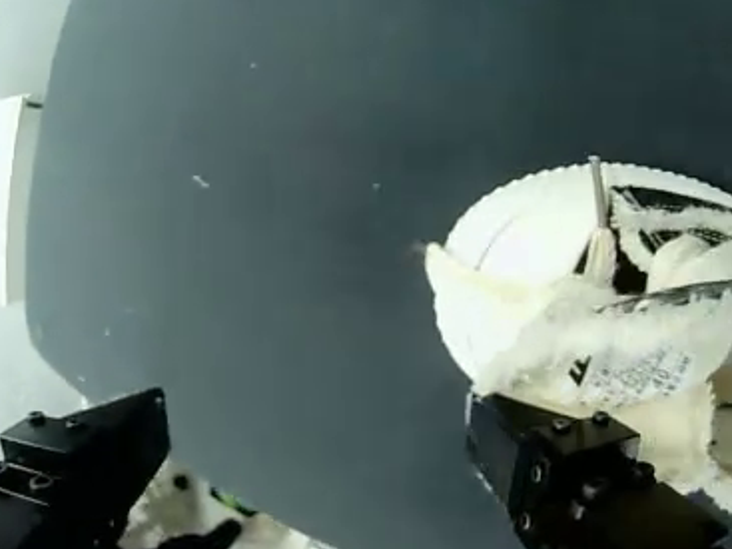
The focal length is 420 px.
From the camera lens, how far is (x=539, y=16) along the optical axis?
0.517 ft

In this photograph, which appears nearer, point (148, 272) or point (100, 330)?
point (148, 272)

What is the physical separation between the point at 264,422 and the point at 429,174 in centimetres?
16.6

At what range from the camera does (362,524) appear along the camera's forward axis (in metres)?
0.217

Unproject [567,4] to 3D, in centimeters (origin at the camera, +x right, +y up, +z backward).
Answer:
(9.9, 12.3, -15.2)

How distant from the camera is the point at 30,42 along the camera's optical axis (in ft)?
2.561

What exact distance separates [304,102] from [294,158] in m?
0.030

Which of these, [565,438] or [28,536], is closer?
[28,536]

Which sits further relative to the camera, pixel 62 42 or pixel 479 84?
pixel 62 42

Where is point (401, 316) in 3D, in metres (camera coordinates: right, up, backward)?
(0.017, -0.020, -0.197)

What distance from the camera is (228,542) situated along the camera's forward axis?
3.692 ft

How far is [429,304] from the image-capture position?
19.1 centimetres

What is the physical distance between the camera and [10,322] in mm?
962

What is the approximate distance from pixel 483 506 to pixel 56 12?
145.8 centimetres

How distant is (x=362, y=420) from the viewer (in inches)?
8.27

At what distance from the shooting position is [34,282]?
1.099 ft

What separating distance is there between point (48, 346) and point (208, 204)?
277 millimetres
